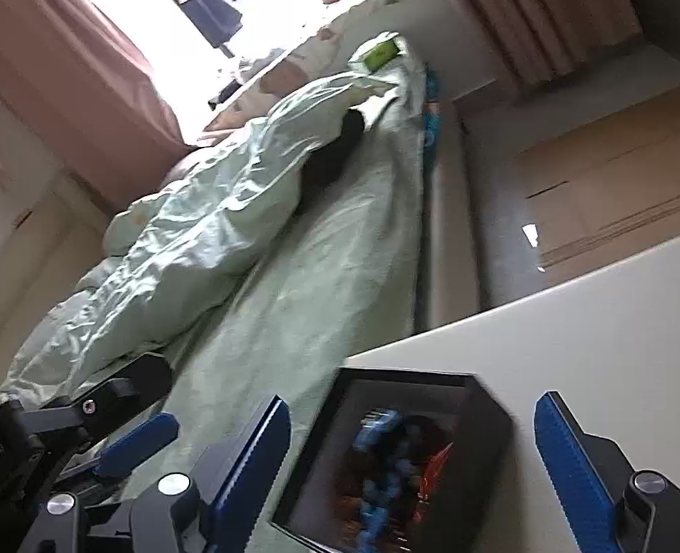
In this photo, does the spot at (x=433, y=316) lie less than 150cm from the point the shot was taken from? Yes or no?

yes

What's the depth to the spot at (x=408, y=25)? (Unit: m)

about 1.413m

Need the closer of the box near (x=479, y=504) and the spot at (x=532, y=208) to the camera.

the box near (x=479, y=504)

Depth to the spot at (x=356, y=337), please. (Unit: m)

about 0.442m

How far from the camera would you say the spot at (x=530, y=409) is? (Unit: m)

about 0.231m

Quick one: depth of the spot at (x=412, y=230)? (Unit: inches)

about 26.0in

